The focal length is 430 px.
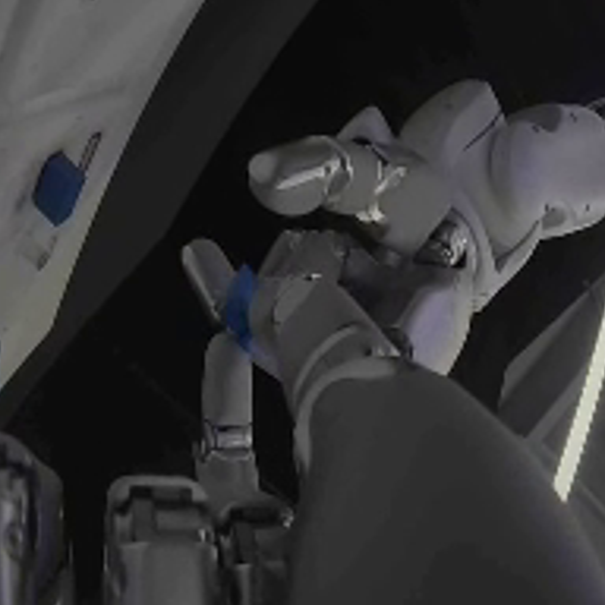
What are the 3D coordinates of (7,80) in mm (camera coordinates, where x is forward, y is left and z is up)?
(126, 101, 68)

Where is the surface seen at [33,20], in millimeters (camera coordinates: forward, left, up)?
(118, 87, 79)

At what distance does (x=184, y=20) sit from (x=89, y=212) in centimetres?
12.9

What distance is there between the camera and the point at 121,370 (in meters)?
0.73

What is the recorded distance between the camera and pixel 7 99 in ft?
0.43

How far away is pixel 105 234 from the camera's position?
379 mm

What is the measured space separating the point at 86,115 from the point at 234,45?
0.729ft

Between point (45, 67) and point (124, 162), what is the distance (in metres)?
0.17

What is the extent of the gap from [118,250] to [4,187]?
31.6 cm

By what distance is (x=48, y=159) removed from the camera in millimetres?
184

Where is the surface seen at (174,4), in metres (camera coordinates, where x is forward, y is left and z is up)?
(0.213, 0.068, 0.132)

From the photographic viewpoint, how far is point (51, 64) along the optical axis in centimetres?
14.5

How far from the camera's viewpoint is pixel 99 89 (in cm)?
19.6

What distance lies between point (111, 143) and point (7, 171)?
10.7 cm

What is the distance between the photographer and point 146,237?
23.45 inches

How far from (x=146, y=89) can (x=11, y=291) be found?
0.13 metres

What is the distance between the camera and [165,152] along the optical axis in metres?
0.42

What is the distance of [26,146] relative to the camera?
0.531ft
